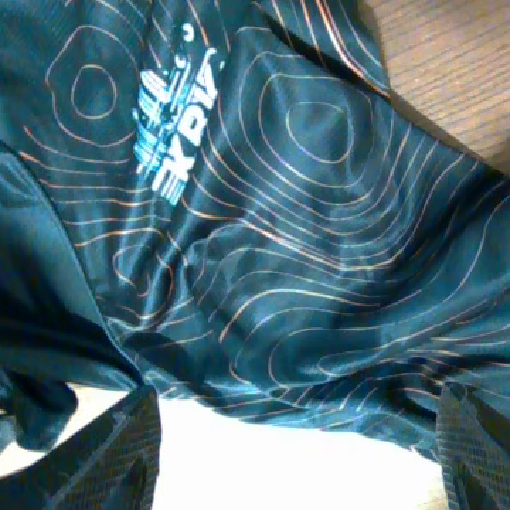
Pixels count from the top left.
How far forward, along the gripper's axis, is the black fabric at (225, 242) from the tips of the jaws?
It's 5.9in.
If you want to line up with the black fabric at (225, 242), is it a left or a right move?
My answer: left.
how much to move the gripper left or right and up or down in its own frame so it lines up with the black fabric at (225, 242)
Move the gripper 1.5in to the left and 1.0in down.
